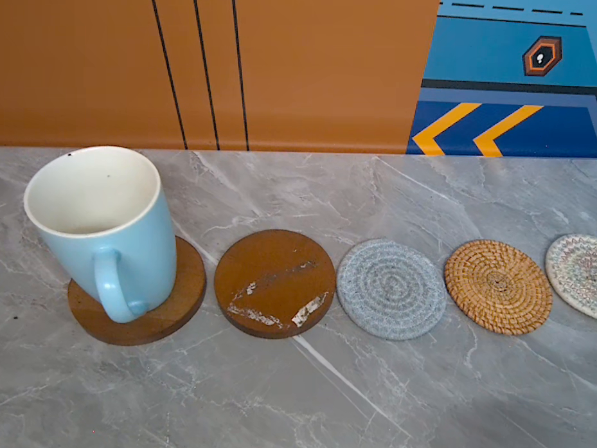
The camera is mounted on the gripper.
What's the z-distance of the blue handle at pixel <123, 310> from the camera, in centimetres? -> 27.6 centimetres
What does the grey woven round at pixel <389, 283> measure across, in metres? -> 0.105 metres
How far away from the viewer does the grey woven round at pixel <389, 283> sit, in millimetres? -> 412 millimetres
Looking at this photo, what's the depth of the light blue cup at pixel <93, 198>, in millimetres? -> 326 millimetres
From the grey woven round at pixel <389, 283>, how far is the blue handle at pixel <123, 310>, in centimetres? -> 22.5 centimetres
